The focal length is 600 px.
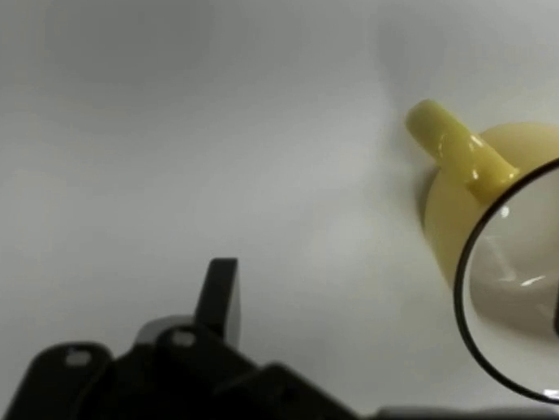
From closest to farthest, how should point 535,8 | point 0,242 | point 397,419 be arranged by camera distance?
point 397,419 → point 535,8 → point 0,242

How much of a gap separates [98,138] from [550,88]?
19.2 cm

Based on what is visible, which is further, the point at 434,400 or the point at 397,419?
the point at 434,400

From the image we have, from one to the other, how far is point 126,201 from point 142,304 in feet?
0.171

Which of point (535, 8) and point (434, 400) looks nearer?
point (535, 8)

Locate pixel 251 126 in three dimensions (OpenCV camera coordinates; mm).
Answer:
(-12, -36, 255)

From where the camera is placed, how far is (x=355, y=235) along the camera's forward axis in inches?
10.68

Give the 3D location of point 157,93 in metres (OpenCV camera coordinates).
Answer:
(-0.051, -0.049, 0.252)

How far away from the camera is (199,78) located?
24.9cm

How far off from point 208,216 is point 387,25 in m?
0.113

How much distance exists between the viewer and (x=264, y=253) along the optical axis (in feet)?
0.905

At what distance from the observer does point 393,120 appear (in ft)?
0.827

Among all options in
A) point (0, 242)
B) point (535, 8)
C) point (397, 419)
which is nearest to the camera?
point (397, 419)

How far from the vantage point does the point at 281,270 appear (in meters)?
0.279

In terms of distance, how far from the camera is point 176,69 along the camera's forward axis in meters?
0.248

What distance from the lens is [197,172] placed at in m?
0.264

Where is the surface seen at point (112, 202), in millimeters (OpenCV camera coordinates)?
(-75, -3, 270)

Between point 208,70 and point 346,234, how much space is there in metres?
0.094

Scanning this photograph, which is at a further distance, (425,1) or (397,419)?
(425,1)

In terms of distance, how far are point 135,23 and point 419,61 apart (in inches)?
4.60

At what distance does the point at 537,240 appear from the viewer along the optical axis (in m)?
0.259

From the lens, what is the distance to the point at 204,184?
0.266 metres
